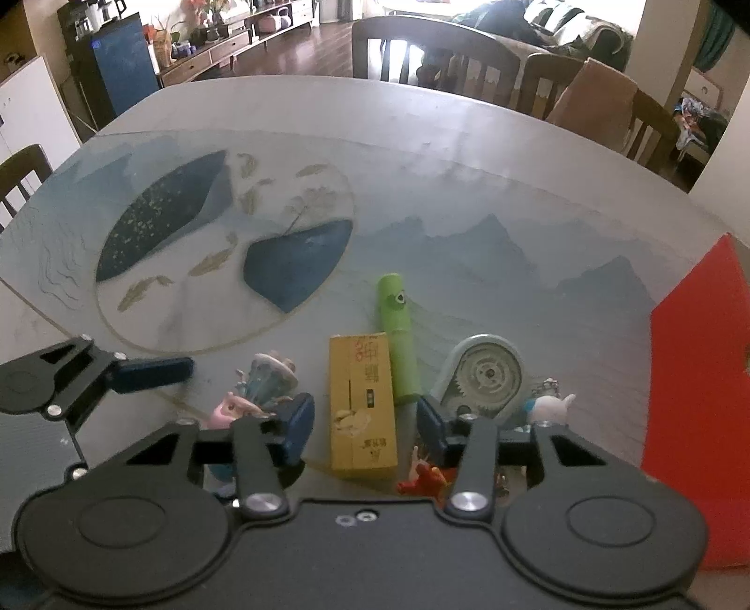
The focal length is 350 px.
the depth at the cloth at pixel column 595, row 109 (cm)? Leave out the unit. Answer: 59.5
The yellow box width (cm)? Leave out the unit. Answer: 2.9
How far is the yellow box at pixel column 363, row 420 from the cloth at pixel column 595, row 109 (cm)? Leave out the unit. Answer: 89.7
